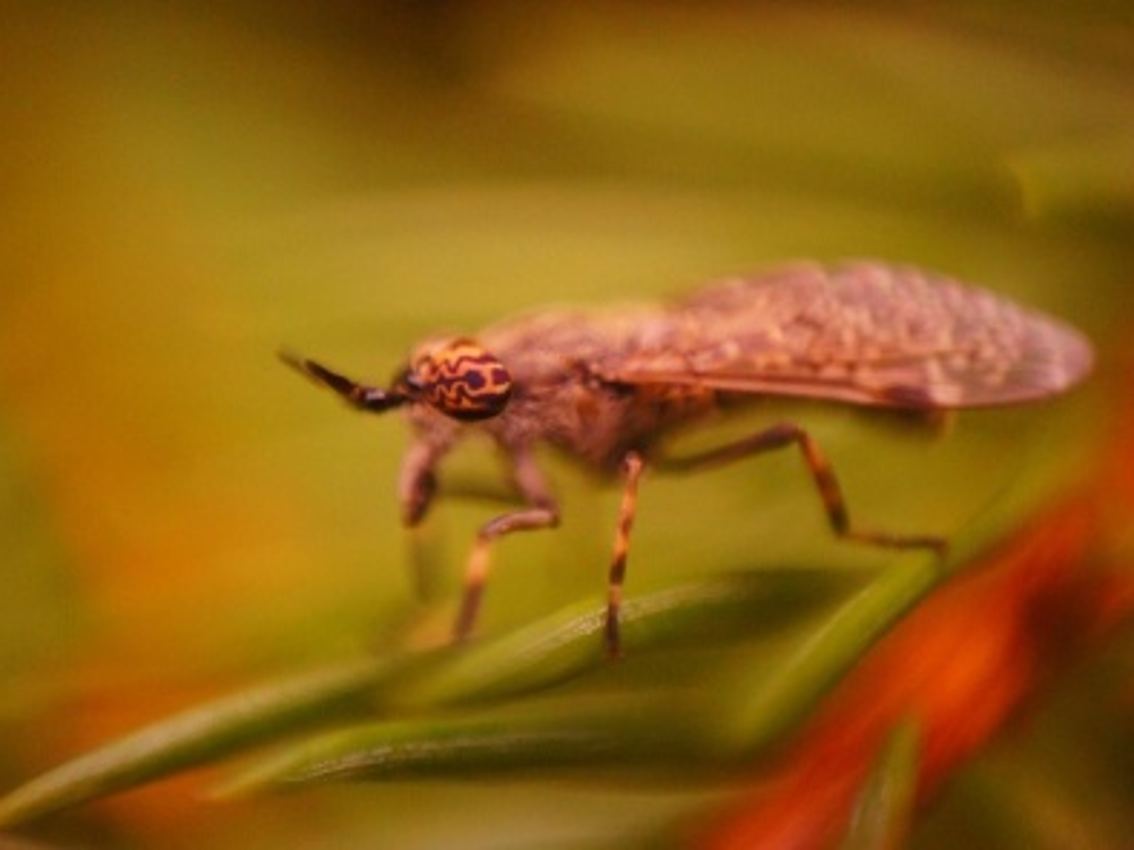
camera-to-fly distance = 33 millimetres
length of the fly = 12 millimetres
